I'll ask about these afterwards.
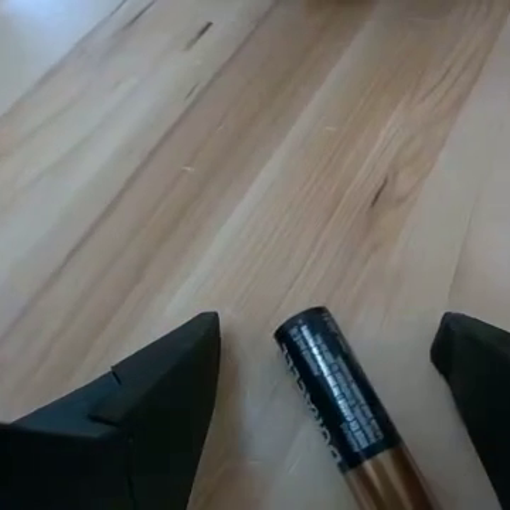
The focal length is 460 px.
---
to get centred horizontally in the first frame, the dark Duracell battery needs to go left.
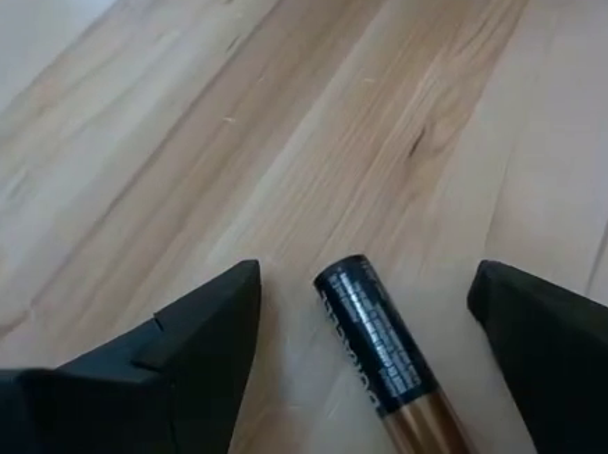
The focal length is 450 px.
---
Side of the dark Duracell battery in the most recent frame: right.
